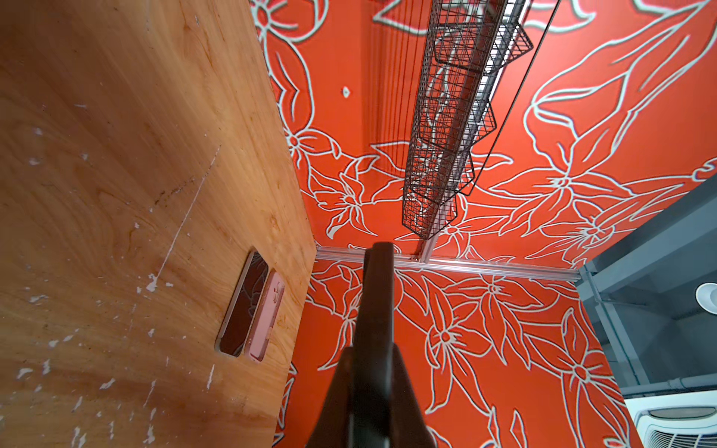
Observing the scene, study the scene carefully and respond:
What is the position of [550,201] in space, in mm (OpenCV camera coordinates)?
(486, -34, 656)

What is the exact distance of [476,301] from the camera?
86.4 cm

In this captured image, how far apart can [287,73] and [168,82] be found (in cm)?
27.4

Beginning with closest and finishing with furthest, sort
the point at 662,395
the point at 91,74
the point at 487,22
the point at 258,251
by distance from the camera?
the point at 91,74 < the point at 487,22 < the point at 258,251 < the point at 662,395

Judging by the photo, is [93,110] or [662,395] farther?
[662,395]

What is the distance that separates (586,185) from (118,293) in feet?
2.786

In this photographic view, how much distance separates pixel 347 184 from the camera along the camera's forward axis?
695 mm

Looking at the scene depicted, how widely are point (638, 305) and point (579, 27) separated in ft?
10.276

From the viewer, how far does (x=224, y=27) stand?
1.056ft

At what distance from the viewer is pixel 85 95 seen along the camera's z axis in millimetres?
179

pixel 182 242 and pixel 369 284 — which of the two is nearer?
pixel 369 284

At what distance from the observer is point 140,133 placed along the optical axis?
22.2 centimetres

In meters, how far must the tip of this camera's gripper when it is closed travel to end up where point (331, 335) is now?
0.782

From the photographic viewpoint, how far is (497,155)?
57.1 centimetres

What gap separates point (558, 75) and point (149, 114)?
588 mm

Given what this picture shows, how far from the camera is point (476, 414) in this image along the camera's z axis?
26.88 inches

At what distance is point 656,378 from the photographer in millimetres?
1992

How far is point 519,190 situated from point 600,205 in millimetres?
218

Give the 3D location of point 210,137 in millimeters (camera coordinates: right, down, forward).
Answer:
(-191, -90, 312)

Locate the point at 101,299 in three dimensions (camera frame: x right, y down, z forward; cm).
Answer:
(-20.9, 6.3, 20.0)

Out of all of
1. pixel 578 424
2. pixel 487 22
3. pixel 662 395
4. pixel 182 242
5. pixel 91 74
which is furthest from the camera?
pixel 662 395

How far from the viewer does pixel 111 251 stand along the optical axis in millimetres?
204

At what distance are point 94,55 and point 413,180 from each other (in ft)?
1.808

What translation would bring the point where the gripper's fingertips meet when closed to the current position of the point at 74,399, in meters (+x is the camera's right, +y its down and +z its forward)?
(-0.213, 0.076, 0.091)

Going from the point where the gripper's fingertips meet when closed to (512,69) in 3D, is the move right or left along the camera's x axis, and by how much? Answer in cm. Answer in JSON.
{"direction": "right", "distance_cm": 25.5}

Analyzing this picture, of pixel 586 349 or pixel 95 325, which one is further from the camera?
pixel 586 349

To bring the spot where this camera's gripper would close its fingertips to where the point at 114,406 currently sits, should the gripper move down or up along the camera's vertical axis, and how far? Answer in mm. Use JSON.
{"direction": "down", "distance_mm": 102}
